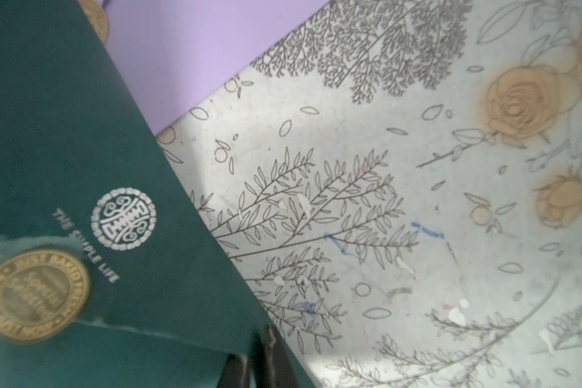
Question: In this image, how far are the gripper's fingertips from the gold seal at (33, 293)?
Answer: 0.07 meters

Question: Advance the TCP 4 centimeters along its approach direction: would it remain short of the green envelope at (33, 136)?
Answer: nope

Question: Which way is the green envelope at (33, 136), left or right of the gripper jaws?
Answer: left

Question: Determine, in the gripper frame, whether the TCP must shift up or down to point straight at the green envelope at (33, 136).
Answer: up

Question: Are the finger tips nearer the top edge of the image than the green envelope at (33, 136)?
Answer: nope

